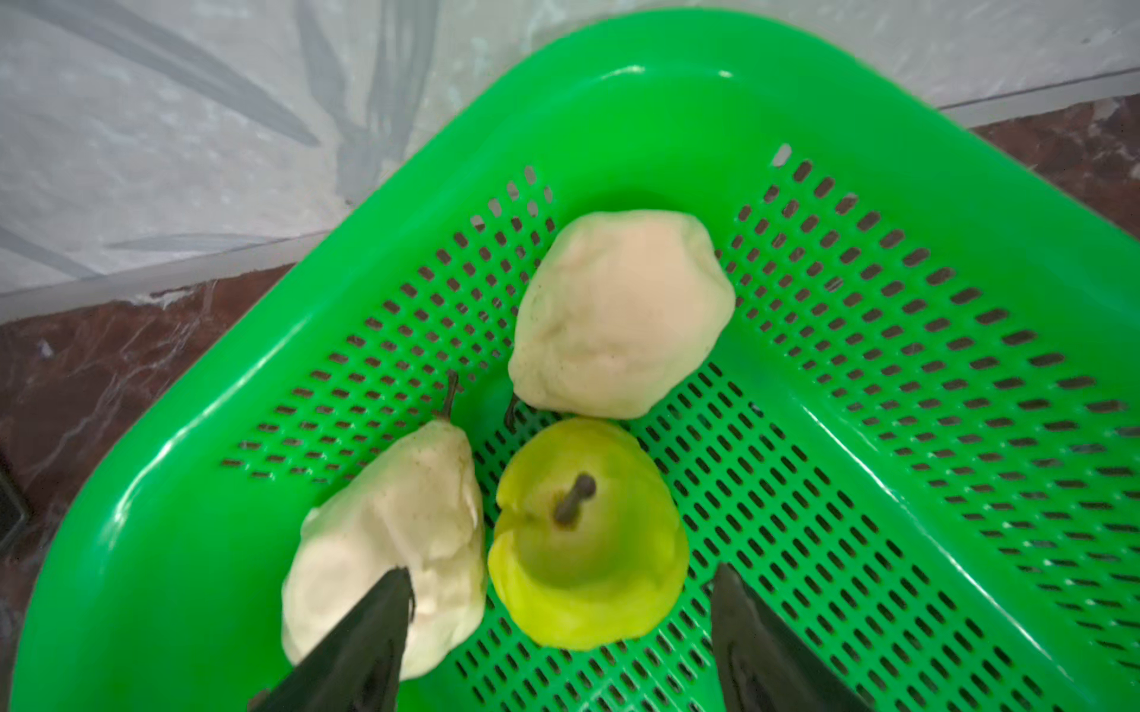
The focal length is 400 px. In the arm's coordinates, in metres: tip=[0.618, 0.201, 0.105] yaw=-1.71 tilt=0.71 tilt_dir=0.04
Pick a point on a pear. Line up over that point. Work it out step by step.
Pear: at (588, 559)
Going straight down, the gripper lands at: (574, 556)
Error right in the picture ~ 0.004 m
Error up in the picture ~ 0.000 m
Picture right, in the arm's axes = (cos(yaw), sin(yaw)) = (cos(-1.71), sin(-1.71)) = (-0.139, -0.990)
Picture up, in the arm's axes = (-sin(yaw), cos(yaw)) = (0.990, -0.139)
Move = error right * picture right + error up * picture up = 0.004 * (-0.139, -0.990) + 0.000 * (0.990, -0.139) = (-0.001, -0.004) m
Target = tip + move = (0.618, 0.201) + (-0.001, -0.004) = (0.617, 0.197) m
Distance to move = sqrt((-0.001)**2 + (-0.004)**2) = 0.004 m
Lined up before the move (within 0.02 m)? 0.004 < 0.02, so yes
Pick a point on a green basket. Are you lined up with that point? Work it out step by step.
Green basket: at (892, 448)
Going straight down, the gripper lands at: (574, 556)
Error right in the picture ~ 0.119 m
Error up in the picture ~ 0.033 m
Picture right, in the arm's axes = (cos(yaw), sin(yaw)) = (cos(-1.71), sin(-1.71)) = (-0.139, -0.990)
Picture up, in the arm's axes = (-sin(yaw), cos(yaw)) = (0.990, -0.139)
Move = error right * picture right + error up * picture up = 0.119 * (-0.139, -0.990) + 0.033 * (0.990, -0.139) = (0.016, -0.122) m
Target = tip + move = (0.618, 0.201) + (0.016, -0.122) = (0.634, 0.079) m
Distance to move = sqrt(0.016**2 + (-0.122)**2) = 0.123 m
Lined up (within 0.02 m)? 0.123 >= 0.02, so no
